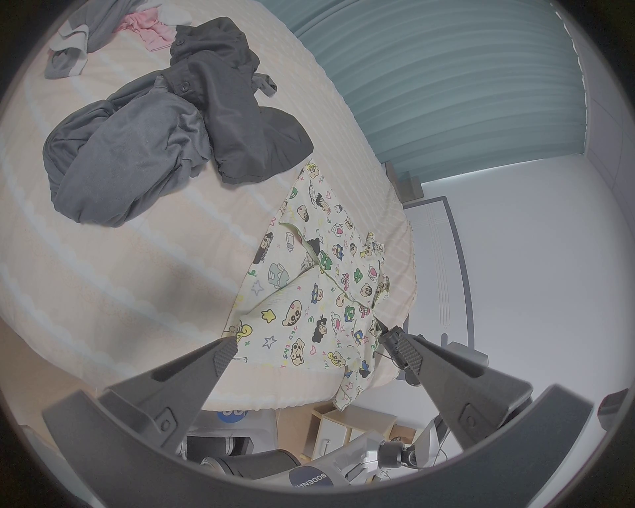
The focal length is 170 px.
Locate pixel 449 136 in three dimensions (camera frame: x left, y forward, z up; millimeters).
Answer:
(-1165, 1071, 1031)

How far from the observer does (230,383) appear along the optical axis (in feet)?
0.630

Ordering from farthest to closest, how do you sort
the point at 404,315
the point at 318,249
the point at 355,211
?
the point at 404,315
the point at 355,211
the point at 318,249

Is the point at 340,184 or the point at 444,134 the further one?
the point at 444,134

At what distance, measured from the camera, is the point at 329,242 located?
43.9 centimetres

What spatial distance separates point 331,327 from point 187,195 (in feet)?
1.272

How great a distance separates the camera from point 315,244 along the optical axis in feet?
1.202

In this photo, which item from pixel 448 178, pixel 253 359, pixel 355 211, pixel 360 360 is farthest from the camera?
pixel 448 178

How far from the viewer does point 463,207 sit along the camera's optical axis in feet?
3.797

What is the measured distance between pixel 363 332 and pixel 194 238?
1.593 feet

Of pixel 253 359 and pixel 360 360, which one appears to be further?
pixel 360 360

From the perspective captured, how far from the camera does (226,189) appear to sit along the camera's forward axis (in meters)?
0.234

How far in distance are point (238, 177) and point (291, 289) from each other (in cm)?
19.4

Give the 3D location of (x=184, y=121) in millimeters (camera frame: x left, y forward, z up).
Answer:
(154, 136, 155)

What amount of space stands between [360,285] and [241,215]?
16.72 inches

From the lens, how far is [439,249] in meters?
1.129

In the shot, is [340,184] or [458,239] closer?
[340,184]

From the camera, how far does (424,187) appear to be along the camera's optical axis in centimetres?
151.5

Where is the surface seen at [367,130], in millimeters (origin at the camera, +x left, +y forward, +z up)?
(-447, 1268, 1084)

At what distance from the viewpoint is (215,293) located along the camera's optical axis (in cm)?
20.4

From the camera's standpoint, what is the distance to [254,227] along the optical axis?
268 mm

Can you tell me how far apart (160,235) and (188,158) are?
95 mm

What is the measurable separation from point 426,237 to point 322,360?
130.4 cm
